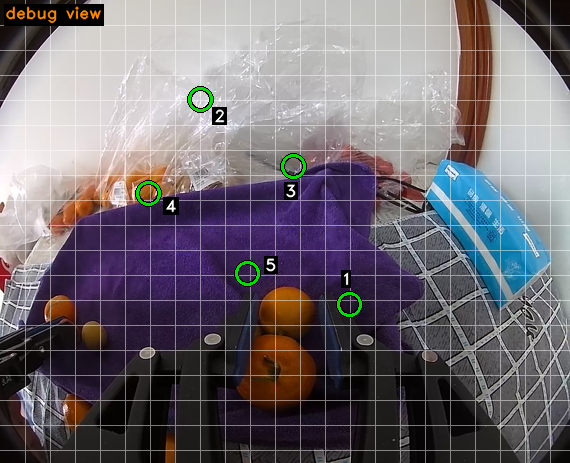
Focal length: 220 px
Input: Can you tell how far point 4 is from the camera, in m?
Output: 0.254 m
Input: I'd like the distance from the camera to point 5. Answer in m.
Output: 0.173 m
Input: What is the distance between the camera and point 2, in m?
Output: 0.233 m
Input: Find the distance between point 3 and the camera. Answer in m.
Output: 0.246 m
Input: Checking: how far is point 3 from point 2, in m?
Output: 0.165 m
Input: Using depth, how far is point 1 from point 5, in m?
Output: 0.084 m
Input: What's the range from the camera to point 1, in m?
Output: 0.130 m
